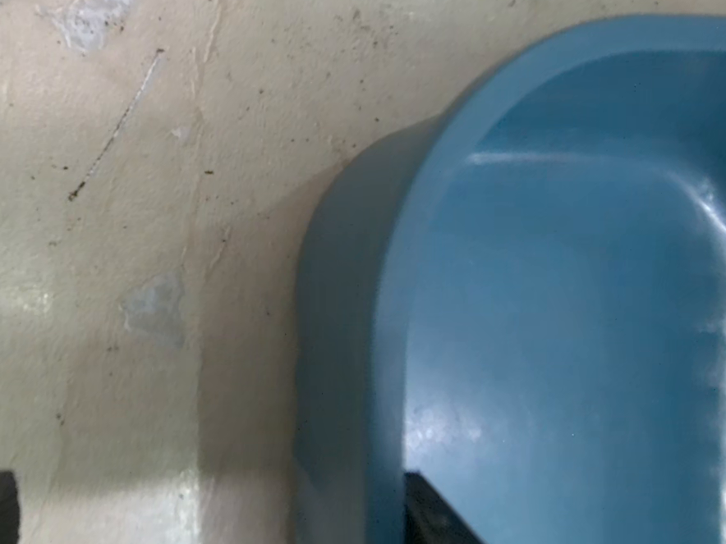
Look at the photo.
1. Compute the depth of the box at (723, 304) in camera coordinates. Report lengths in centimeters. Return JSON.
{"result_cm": 19}
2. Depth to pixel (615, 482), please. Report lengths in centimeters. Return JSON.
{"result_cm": 18}
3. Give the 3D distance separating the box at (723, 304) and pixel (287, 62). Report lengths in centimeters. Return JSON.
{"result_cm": 14}
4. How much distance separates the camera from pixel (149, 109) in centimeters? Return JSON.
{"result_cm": 12}
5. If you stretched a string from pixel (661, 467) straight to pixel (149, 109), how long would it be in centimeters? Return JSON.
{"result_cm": 17}
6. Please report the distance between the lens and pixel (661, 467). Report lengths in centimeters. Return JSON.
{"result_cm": 19}
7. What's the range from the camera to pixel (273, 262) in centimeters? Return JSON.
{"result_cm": 14}
